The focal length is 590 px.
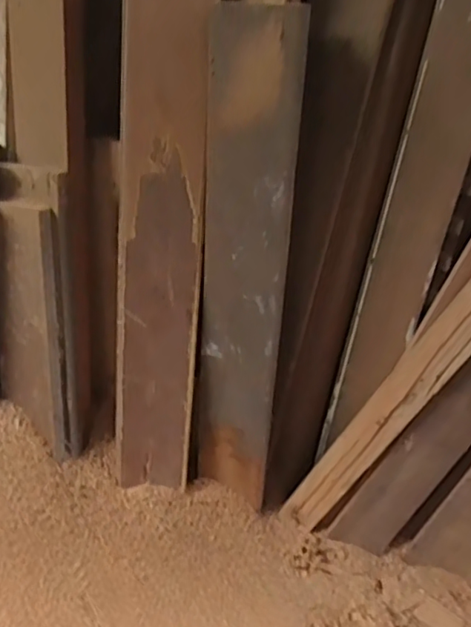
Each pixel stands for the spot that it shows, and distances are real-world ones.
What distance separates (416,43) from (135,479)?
823 mm

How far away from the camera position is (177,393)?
1003mm

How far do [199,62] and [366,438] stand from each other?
2.151 ft

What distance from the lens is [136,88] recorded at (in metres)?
0.81

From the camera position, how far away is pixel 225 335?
0.97 m

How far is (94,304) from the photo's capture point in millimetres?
1018

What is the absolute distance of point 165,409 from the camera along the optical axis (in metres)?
1.01

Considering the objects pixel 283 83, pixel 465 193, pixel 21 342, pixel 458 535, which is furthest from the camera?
pixel 458 535

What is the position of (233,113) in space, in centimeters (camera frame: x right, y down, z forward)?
(-0.3, -26.5, 78.8)

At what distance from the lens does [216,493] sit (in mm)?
1100

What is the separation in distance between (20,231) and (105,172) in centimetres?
16.2

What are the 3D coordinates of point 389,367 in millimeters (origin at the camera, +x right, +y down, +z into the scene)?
(275, 98, 1062)

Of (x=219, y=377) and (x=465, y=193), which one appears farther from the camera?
(x=219, y=377)

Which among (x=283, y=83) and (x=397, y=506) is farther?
(x=397, y=506)

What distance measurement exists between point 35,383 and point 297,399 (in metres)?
0.46

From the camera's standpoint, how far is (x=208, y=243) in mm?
897

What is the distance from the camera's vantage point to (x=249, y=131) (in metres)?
0.79

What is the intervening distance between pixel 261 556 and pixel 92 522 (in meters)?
0.32

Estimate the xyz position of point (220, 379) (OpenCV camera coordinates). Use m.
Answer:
(-0.026, 0.115, 1.015)

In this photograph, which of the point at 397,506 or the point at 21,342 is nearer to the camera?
the point at 21,342

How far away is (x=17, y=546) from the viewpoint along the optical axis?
3.310 ft

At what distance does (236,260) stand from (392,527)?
606 millimetres

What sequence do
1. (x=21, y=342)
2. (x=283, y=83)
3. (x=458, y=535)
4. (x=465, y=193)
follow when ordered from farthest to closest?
(x=458, y=535) → (x=21, y=342) → (x=465, y=193) → (x=283, y=83)
